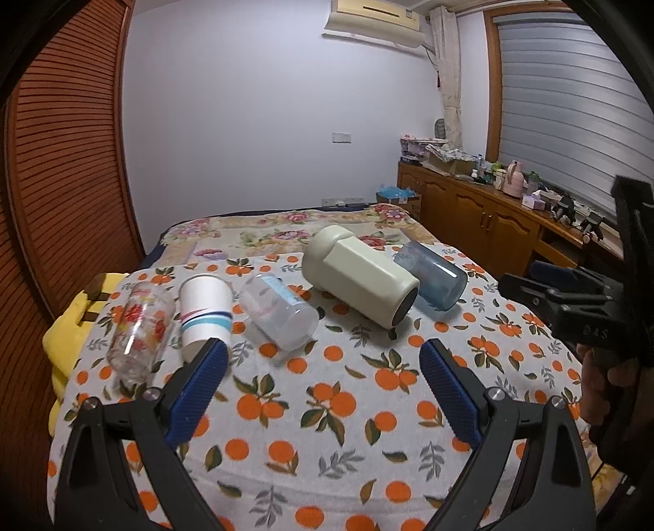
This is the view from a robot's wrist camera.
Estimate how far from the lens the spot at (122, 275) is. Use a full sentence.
The spot at (122, 275) sits 50cm from the camera.

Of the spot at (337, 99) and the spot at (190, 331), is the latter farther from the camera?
No.

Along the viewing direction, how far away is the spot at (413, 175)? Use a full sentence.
Seen from the camera, the spot at (413, 175) lies at a depth of 207cm.

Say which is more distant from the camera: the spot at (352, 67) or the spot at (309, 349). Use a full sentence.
Comparing how far the spot at (352, 67) and the spot at (309, 349) are from the camera, the farther is the spot at (352, 67).

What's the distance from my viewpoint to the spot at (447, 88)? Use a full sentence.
The camera sees the spot at (447, 88) at a depth of 160cm.

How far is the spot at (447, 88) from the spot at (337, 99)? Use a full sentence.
Measured in 3D, the distance from the spot at (447, 88) to the spot at (337, 99) is 102cm.

